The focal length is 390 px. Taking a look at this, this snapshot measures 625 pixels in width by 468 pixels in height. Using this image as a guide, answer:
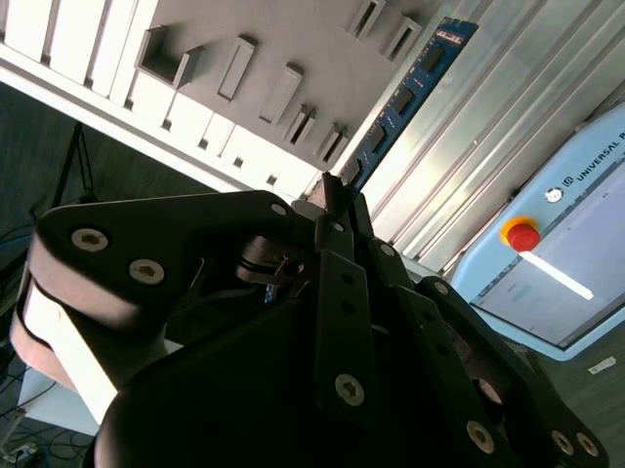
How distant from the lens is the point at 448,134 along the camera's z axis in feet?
1.26

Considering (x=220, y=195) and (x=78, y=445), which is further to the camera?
(x=78, y=445)

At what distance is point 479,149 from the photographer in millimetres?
394

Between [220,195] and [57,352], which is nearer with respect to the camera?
[57,352]

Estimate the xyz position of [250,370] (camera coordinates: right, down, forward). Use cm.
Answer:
(-1.1, 2.5, 6.9)

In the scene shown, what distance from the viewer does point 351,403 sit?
6.6 cm

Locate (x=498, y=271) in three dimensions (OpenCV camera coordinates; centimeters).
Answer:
(21.1, 4.6, 43.3)

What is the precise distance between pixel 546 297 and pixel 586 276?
0.05 metres

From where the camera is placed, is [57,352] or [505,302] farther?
[505,302]

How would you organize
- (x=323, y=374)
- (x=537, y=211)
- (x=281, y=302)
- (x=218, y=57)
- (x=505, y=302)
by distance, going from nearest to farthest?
(x=323, y=374) → (x=281, y=302) → (x=218, y=57) → (x=537, y=211) → (x=505, y=302)

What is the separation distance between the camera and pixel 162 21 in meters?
0.33

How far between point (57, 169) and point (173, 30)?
1198 mm

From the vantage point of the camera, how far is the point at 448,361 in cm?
8.5

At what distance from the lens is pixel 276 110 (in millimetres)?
362

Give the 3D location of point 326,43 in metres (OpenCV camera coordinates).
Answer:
(0.013, -0.165, 0.338)

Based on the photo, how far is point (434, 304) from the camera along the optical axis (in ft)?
0.35

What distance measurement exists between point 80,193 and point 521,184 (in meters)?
1.28

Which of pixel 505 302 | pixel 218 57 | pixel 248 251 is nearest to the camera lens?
pixel 248 251

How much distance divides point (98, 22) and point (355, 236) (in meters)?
0.34

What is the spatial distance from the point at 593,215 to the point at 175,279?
1.489ft

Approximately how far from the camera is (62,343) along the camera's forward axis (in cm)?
7.6

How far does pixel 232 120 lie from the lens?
1.235 ft

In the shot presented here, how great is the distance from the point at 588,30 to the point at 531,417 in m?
0.38
